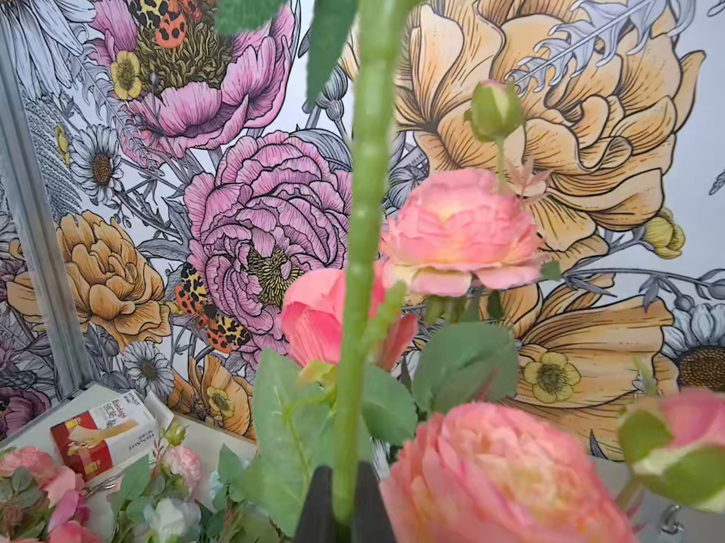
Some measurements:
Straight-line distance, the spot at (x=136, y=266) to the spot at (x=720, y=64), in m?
I'd say 0.768 metres.
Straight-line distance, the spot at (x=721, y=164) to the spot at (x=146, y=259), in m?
I'd say 0.738 metres.
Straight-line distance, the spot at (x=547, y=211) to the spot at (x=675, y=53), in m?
I'd say 0.158 metres.
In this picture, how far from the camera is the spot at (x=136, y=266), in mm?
Around 631 millimetres.
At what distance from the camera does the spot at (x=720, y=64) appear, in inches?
It's roughly 13.4 inches from the lens.
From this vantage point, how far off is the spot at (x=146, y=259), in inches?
The camera is 24.4 inches from the spot at (x=146, y=259).
